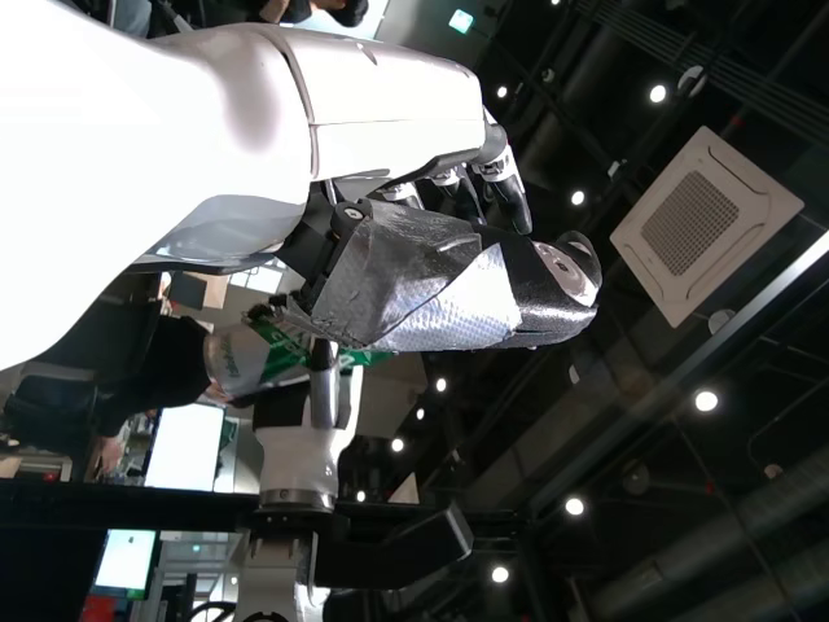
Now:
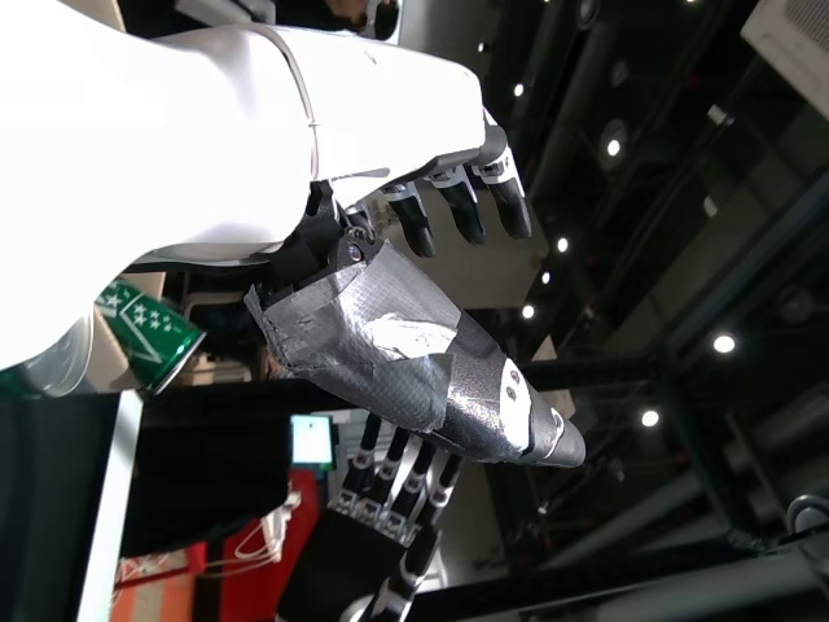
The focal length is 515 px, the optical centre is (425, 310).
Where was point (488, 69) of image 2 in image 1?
hidden
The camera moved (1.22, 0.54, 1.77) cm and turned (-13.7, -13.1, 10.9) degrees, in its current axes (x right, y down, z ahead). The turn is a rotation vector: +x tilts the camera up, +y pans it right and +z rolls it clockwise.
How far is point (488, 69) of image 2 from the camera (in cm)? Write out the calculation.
In image 1: hidden, so can't triangulate
Estimated depth ≈ 430.4 cm
